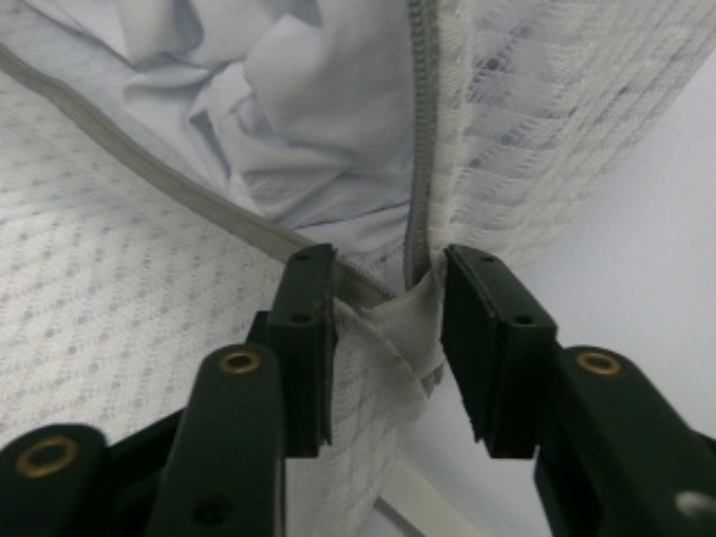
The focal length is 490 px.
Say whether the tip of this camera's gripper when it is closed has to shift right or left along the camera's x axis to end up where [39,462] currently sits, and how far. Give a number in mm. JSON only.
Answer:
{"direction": "left", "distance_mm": 41}

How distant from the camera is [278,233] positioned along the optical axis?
13.5cm

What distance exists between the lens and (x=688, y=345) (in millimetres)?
163

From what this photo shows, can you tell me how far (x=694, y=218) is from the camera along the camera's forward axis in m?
0.178

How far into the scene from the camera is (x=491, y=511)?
13.7 cm

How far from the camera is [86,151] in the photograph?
149 millimetres

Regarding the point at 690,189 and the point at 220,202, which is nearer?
the point at 220,202

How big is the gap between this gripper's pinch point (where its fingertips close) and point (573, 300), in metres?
0.077

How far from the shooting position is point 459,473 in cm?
14.0

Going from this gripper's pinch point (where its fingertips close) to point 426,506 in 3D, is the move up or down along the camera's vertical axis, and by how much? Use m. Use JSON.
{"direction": "down", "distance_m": 0.060}

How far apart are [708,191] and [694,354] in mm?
65

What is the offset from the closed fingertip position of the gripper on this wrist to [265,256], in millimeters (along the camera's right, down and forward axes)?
(-34, -10, 32)

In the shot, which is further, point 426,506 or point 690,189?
point 690,189

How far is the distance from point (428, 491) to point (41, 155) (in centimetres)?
15.3

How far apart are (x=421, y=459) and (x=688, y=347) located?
9.8cm

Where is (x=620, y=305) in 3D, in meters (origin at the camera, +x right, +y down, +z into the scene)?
(0.086, 0.012, 0.161)

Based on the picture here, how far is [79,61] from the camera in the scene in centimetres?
14.8

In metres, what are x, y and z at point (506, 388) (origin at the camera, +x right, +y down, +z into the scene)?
(0.022, 0.018, 0.073)

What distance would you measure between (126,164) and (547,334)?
0.133 metres

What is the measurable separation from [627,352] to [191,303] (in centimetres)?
13.6

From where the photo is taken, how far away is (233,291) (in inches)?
5.41

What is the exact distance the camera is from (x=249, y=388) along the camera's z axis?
63mm

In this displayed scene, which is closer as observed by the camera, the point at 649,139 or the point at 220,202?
the point at 220,202

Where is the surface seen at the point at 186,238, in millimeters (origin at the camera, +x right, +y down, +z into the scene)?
(-51, -9, 143)
